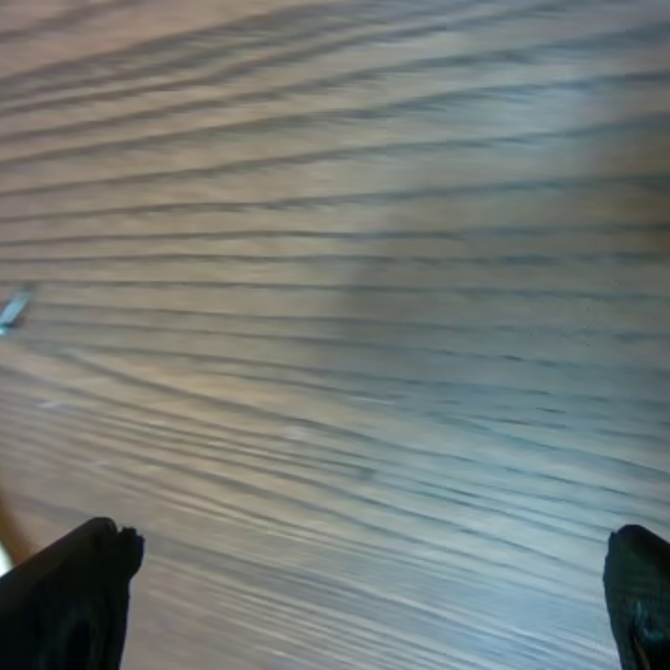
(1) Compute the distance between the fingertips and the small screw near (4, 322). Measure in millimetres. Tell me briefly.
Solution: The gap is 174mm.
